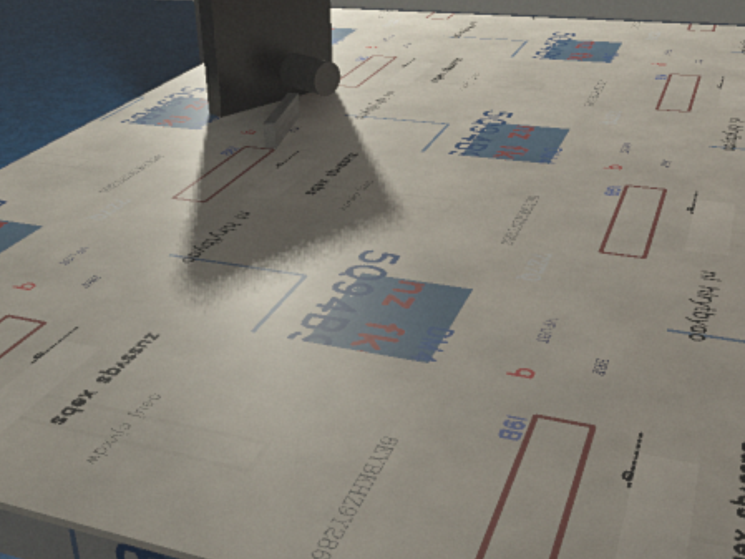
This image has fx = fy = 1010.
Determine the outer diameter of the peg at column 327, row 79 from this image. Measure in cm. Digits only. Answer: 3.2
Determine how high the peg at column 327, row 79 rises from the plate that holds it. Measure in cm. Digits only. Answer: 5.0
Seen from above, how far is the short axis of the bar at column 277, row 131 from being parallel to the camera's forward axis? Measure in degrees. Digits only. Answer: 81
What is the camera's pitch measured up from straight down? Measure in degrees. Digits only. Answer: 63
